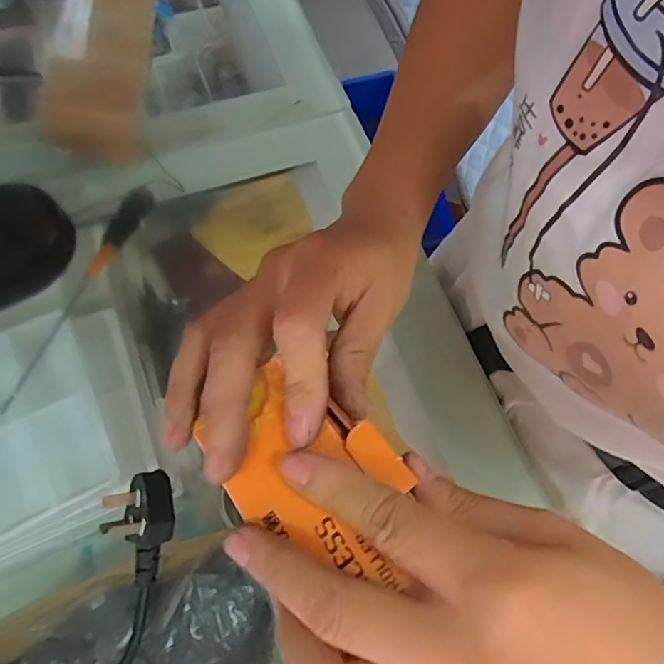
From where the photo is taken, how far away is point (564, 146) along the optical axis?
0.192 m

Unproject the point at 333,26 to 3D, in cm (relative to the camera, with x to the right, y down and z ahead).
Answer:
(0.3, -102.6, 177.6)

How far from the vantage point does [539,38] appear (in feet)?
0.636

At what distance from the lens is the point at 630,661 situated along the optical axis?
0.505 ft

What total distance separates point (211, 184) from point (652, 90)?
0.345 m

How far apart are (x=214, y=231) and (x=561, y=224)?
1.930 feet

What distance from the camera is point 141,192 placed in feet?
1.308

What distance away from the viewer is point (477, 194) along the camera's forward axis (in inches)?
14.63

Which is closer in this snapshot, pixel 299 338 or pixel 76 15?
pixel 299 338

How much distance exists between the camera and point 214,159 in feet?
1.463

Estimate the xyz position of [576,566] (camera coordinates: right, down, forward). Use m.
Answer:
(0.071, 0.067, 0.158)

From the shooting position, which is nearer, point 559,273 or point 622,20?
point 622,20

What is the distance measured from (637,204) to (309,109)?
347 millimetres

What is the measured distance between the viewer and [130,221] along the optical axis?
15.71 inches

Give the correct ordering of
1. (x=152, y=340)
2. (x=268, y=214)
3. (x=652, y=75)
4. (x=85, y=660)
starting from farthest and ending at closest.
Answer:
(x=268, y=214)
(x=152, y=340)
(x=85, y=660)
(x=652, y=75)

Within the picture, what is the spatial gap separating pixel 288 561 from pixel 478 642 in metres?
0.061

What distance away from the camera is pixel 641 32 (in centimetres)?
15.8

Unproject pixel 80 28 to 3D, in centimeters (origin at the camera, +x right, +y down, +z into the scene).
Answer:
(-19.1, -23.1, 42.1)

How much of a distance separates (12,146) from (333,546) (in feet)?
2.193

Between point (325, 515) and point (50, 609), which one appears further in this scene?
point (50, 609)

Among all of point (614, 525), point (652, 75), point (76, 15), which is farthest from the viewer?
point (76, 15)

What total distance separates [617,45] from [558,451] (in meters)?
0.239

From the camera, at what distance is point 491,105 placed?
0.981ft
